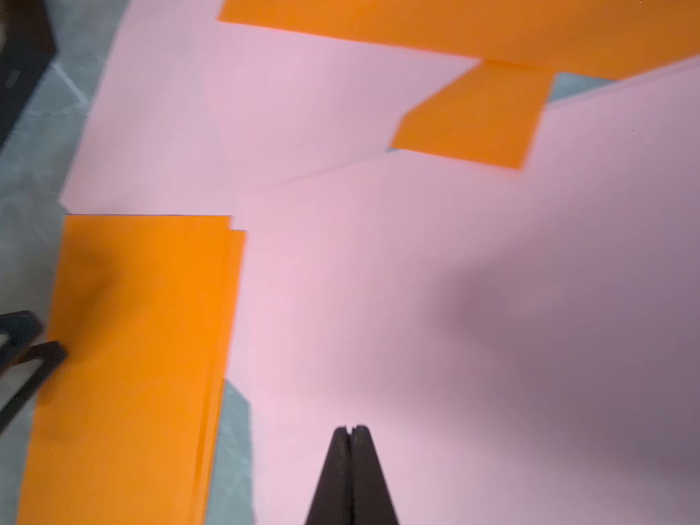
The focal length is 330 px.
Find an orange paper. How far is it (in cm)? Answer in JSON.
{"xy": [476, 121], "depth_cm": 14.5}
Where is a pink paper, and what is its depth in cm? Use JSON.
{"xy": [561, 324], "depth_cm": 12.2}
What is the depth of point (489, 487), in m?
0.126
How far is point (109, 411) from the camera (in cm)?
24.0
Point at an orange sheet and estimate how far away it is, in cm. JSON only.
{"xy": [126, 417], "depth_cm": 23.0}
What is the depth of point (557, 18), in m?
0.135
